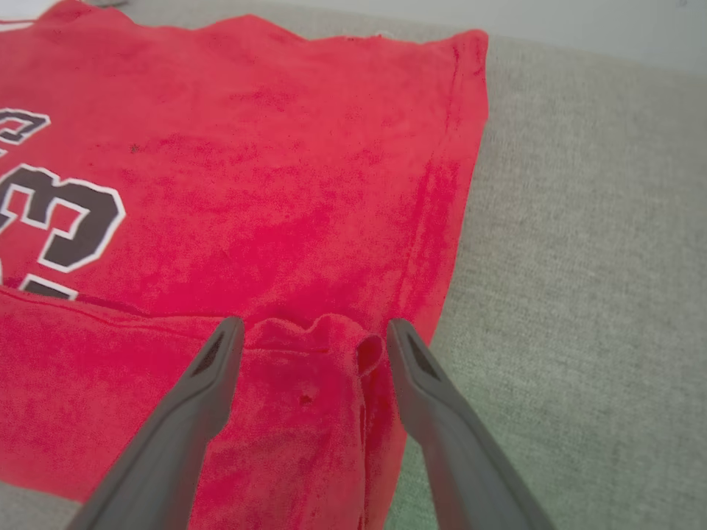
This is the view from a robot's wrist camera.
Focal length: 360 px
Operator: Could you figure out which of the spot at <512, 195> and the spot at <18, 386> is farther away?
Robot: The spot at <512, 195>.
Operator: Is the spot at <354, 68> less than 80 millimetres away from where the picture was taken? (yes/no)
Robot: No.
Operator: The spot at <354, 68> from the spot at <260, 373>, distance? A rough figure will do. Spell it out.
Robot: One hundred sixty-one millimetres.
